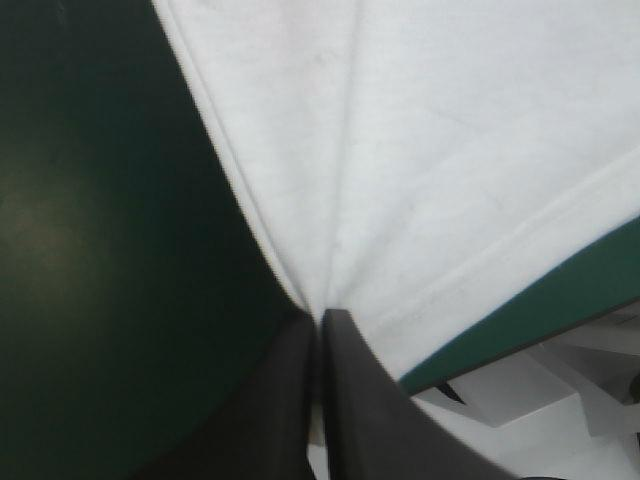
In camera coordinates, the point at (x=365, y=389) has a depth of 8 cm.
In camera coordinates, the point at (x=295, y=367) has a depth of 9 cm.
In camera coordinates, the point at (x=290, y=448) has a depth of 6 cm.
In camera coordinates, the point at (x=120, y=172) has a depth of 16 cm.
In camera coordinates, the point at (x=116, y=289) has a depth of 17 cm.
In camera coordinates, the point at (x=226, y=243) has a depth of 17 cm.
